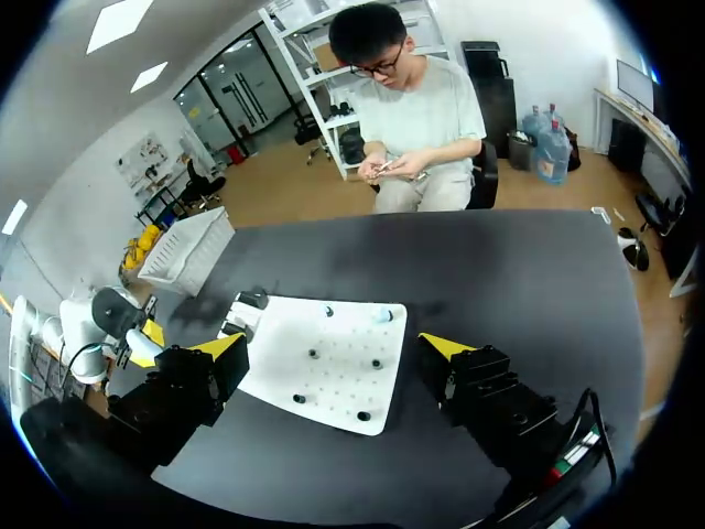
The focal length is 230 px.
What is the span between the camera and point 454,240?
1.028 ft

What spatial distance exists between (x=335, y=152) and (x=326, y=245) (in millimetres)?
1757

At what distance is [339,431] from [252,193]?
3.01m

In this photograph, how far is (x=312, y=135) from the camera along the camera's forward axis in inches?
92.91

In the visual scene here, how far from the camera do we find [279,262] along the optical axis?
433 mm

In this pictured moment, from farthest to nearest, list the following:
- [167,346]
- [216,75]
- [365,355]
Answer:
[216,75]
[167,346]
[365,355]

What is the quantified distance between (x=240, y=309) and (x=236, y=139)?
187.60 inches

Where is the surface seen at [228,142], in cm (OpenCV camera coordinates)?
(-231.9, -238.9, 405.2)

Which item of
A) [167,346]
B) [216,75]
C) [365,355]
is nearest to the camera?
[365,355]

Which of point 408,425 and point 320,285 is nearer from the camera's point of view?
point 408,425

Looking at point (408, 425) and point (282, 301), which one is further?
point (282, 301)

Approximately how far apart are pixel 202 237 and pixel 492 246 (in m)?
0.57

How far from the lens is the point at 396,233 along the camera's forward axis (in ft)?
1.21

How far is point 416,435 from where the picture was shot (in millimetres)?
173

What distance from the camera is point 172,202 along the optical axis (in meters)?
3.14

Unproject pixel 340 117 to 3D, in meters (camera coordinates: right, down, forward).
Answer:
(0.009, -1.129, 1.646)

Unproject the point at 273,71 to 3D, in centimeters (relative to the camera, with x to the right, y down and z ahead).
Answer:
(-106.6, -300.6, 276.4)

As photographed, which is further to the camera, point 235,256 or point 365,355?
point 235,256

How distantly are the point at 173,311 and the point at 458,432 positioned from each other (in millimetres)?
627

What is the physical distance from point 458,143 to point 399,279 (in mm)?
612

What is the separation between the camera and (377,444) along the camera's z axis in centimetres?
18.0

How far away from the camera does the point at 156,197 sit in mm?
2988

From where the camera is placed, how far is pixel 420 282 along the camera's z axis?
0.963 ft
